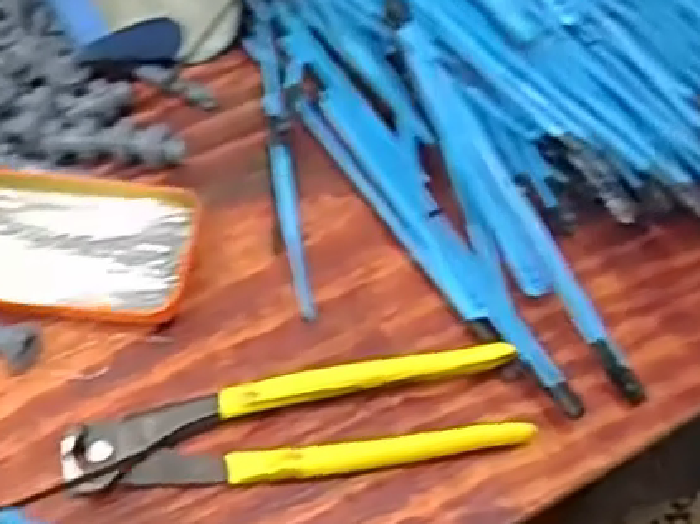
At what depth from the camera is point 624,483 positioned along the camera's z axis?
1130mm

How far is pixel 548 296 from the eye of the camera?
497 millimetres

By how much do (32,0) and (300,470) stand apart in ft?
1.114

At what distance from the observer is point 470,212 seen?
0.513 metres

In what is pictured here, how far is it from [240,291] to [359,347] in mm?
72

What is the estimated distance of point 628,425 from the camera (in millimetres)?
469

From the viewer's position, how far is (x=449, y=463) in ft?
1.478

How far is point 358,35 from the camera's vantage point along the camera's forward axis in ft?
1.773

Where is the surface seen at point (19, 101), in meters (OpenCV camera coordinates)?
(-0.186, -0.089, 0.559)

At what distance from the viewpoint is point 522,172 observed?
0.526 metres

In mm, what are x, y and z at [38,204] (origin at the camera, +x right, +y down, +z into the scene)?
(-169, -31, 539)

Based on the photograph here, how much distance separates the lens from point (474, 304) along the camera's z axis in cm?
48.2

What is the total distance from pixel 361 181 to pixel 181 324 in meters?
0.121

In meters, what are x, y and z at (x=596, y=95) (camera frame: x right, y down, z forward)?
(0.121, -0.082, 0.510)

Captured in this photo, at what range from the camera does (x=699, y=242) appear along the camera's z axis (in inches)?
20.87
